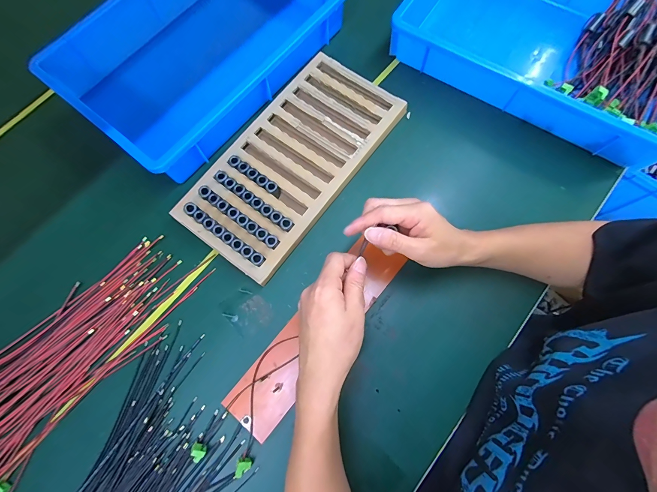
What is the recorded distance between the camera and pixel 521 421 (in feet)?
0.98

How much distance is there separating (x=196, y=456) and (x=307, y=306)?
23.3 centimetres

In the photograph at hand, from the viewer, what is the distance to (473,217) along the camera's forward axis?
47.9 centimetres

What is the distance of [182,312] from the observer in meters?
0.43

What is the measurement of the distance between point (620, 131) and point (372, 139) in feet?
1.05

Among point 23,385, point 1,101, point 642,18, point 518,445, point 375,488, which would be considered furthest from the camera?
point 1,101

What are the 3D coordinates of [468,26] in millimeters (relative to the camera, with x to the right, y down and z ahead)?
(243, -382, 549)

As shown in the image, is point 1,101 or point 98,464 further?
point 1,101

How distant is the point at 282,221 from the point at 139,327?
0.791 ft

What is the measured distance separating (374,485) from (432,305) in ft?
0.73

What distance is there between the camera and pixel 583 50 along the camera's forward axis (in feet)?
1.67

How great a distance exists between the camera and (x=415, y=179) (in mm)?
489

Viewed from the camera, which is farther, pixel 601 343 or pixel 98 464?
pixel 98 464

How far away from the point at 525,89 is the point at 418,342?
1.236ft

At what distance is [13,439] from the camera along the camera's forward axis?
385 millimetres

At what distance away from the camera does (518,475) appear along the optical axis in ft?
0.80

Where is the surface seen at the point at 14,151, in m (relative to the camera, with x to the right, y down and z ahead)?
(-0.526, -0.158, 0.529)

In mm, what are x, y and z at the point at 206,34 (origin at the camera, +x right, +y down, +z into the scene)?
(-218, -379, 566)

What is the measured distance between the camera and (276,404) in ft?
1.27

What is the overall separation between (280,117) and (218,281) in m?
0.27

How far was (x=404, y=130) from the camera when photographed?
499 mm

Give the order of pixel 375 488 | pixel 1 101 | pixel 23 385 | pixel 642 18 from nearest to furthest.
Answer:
pixel 375 488
pixel 23 385
pixel 642 18
pixel 1 101

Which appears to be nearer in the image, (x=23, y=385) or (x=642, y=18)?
(x=23, y=385)
